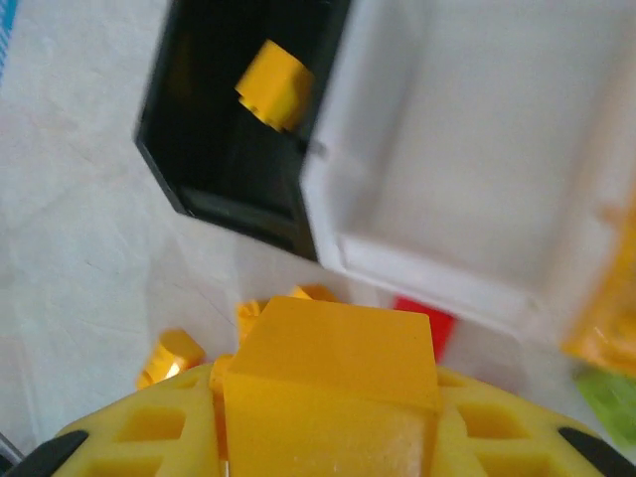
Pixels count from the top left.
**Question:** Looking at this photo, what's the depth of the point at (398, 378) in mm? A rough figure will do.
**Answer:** It's about 65 millimeters away.

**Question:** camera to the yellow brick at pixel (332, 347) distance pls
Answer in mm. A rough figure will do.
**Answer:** Approximately 71 millimeters.

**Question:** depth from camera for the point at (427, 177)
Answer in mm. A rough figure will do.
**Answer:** It's about 231 millimeters away.

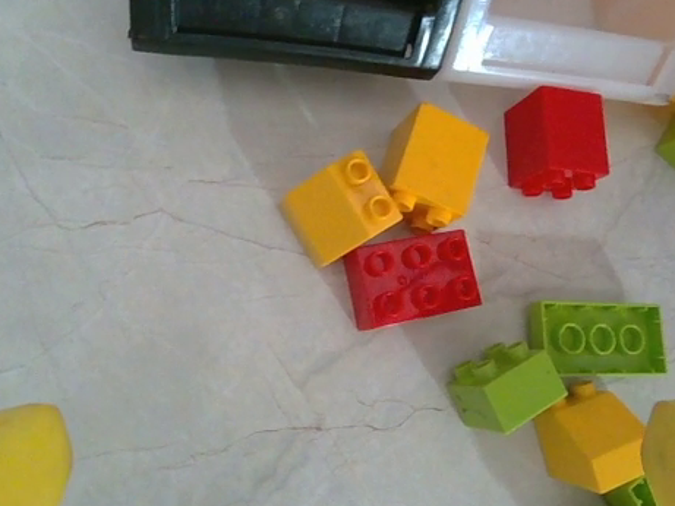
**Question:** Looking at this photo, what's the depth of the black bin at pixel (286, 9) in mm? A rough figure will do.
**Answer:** It's about 206 millimeters away.

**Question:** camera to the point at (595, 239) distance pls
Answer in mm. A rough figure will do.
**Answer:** Approximately 274 millimeters.

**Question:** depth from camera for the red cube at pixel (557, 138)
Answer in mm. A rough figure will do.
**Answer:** It's about 240 millimeters away.

